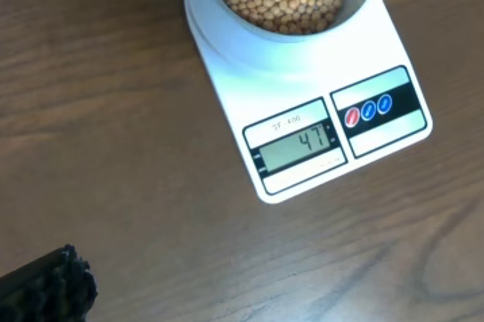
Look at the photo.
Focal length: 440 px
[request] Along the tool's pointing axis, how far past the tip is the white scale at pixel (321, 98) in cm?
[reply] Roughly 24.4 centimeters.
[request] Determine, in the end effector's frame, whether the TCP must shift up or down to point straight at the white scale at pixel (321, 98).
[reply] Down.
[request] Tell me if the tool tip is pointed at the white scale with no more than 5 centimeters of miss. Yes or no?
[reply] No.
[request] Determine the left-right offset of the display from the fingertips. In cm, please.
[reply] Right: 0.4 centimeters.
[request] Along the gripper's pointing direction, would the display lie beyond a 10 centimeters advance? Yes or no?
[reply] Yes.
